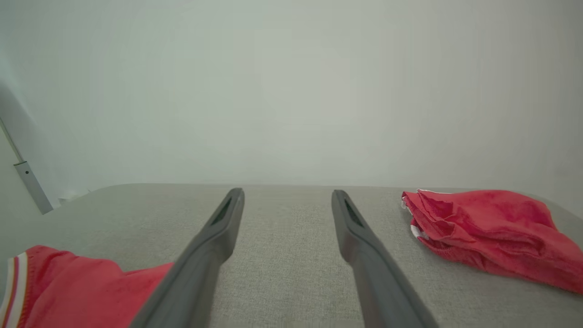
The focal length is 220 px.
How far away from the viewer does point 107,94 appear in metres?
0.79

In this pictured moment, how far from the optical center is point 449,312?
201mm

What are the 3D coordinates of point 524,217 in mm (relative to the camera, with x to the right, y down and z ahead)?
(285, 65, 260)

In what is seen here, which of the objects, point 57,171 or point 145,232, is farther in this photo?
point 57,171

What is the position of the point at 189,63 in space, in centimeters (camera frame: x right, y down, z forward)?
(-31.0, -31.0, 68.1)

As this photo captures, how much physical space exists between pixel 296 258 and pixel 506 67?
2.238 ft

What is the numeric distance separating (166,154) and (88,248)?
22.04 inches

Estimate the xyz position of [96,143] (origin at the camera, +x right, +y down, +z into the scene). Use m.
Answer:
(-0.775, -0.083, 0.875)

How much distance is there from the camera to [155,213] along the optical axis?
0.42 meters

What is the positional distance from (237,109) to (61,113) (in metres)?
0.76

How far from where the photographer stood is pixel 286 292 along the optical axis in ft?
0.78

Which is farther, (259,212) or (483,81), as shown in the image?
(483,81)

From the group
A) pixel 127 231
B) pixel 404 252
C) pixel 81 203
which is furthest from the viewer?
pixel 81 203

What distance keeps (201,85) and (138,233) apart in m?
0.50

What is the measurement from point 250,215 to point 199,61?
54.1cm

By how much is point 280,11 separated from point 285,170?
1.526 ft

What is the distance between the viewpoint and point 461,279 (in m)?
0.23

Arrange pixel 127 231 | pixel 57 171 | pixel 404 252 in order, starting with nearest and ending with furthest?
pixel 404 252 < pixel 127 231 < pixel 57 171

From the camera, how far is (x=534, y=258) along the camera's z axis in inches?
7.97

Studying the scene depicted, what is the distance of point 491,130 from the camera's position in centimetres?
59.7

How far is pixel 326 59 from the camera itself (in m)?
0.60

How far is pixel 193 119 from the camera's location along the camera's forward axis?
760mm

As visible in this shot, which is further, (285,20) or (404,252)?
(285,20)
